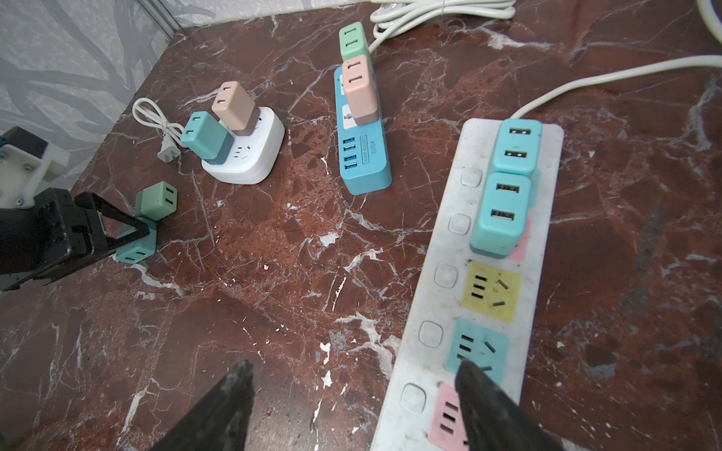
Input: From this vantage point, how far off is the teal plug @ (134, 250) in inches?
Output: 13.1 inches.
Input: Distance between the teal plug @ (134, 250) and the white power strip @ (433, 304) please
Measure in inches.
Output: 14.6 inches.
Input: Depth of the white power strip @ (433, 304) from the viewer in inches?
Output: 7.6 inches.
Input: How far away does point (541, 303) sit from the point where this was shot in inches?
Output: 7.8 inches.
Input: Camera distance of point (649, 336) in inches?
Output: 6.9 inches.
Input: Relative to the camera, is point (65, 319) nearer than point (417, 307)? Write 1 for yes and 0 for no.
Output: 0
